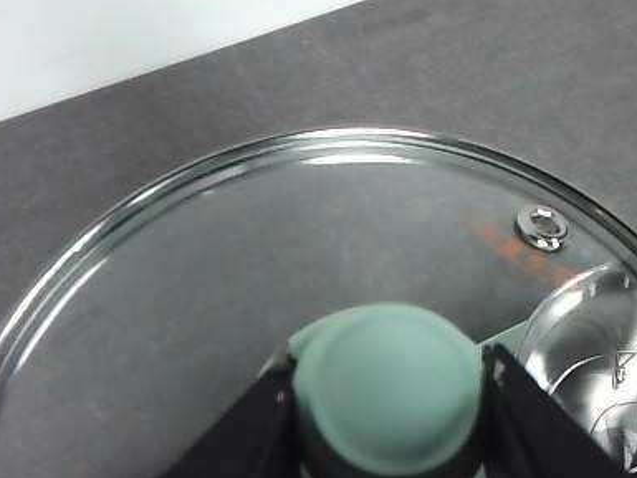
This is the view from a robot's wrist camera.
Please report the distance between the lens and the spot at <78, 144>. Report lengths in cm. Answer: 54.9 cm
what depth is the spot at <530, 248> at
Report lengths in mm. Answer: 173 mm
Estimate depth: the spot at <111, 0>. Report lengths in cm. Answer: 51.5 cm
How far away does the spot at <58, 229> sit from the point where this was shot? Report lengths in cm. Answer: 51.3 cm
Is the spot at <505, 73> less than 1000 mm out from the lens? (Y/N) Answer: Y
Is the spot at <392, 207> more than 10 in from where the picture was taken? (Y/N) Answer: N
